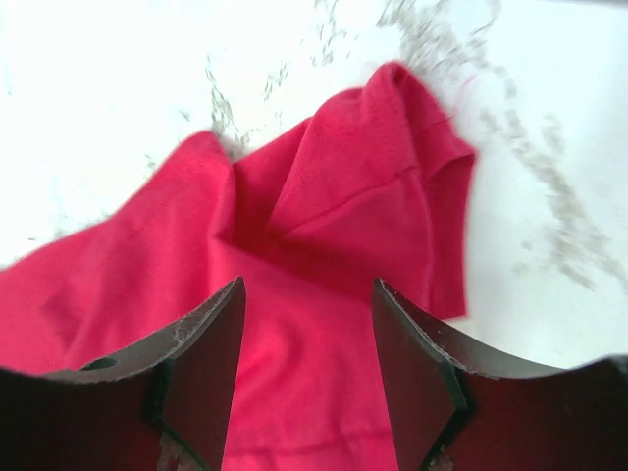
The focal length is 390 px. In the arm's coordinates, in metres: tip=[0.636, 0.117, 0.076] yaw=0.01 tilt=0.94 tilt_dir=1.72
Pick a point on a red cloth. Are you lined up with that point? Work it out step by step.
Red cloth: at (351, 200)
Where the gripper would land if lowered straight down: (323, 283)
Offset right in the picture ≈ 0.015 m
Offset up in the picture ≈ 0.039 m
Picture right, in the arm's axes = (cos(yaw), sin(yaw)) = (cos(0.01), sin(0.01)) = (1.000, 0.010)
Picture up, in the arm's axes = (-sin(yaw), cos(yaw)) = (-0.010, 1.000)
Move = offset right × picture right + offset up × picture up = 0.015 × (1.000, 0.010) + 0.039 × (-0.010, 1.000) = (0.015, 0.039) m
New position = tip + move = (0.636, 0.117) + (0.015, 0.039) = (0.651, 0.156) m
Distance to move = √(0.015² + 0.039²) = 0.042 m
Lined up (within 0.02 m)? 0.042 ≥ 0.02, so no
